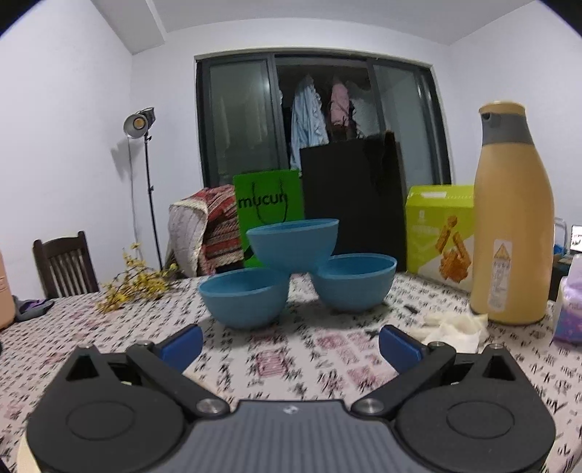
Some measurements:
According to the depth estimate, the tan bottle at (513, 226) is 26.4cm from the camera.
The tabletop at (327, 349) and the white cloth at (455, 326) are 16.8cm apart.
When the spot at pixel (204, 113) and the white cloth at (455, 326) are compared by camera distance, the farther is the spot at pixel (204, 113).
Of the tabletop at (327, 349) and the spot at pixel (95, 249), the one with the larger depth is the spot at pixel (95, 249).
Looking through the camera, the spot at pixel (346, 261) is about 51.8cm away.
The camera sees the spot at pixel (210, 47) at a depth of 174.4cm.
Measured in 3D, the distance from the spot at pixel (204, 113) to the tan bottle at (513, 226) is 230.1cm.
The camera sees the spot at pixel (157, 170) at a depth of 182.6cm.
